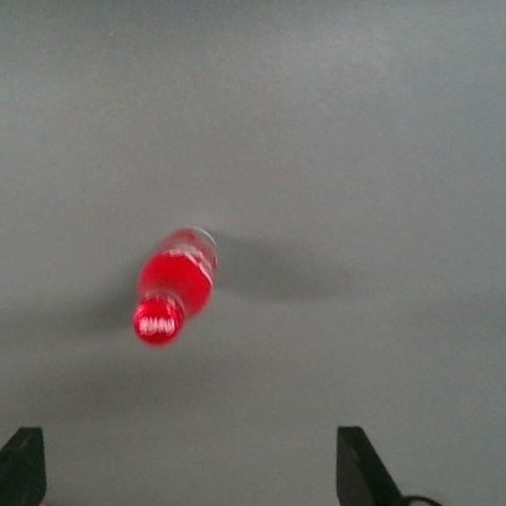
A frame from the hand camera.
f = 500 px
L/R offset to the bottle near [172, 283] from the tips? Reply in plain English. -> Maybe 0.7 inches to the left.
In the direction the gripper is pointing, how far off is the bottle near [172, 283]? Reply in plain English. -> Roughly 6.0 inches.
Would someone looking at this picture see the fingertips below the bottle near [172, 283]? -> Yes.
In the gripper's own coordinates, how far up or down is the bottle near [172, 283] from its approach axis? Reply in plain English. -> Move the gripper 0.9 inches up.
